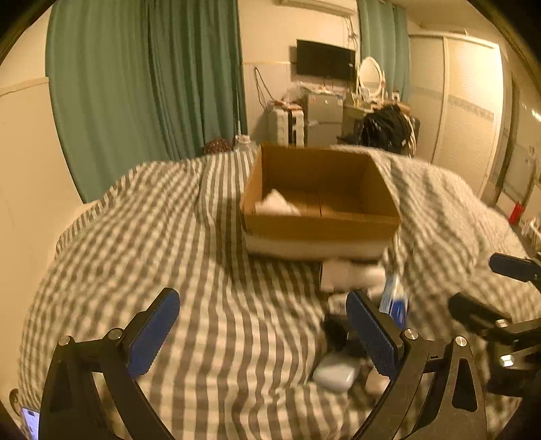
Q1. Calculate the distance from the striped bedcover at <169, 237> to the pale rounded case at <336, 374>. Answer in a sentence.
A1. distance from the striped bedcover at <169, 237> to the pale rounded case at <336, 374> is roughly 0.288 meters

Q2. Which has the larger depth value, the pale rounded case at <336, 374> or the cardboard box at <321, 223>? Answer in a sentence.
A2. Of the pair the pale rounded case at <336, 374> and the cardboard box at <321, 223>, the one farther out is the cardboard box.

Q3. The spot at <356, 245> is how far from the cardboard box at <321, 223>? Answer in a sentence.
A3. A string stretched from the cardboard box at <321, 223> to the spot at <356, 245> would measure 0.071 meters.

Q4. Along the viewing direction, how far away is the striped bedcover at <169, 237>? Tell me briefly.
A4. The depth of the striped bedcover at <169, 237> is 0.291 meters.

Q5. what is distance between the spot at <151, 237> and the spot at <307, 58>
Answer in a sentence.
A5. A straight line from the spot at <151, 237> to the spot at <307, 58> would be 2.373 meters long.

Q6. Find the distance between the spot at <201, 303> and the camera. Answer in a sentence.
A6. The spot at <201, 303> lies at roughly 0.217 meters from the camera.

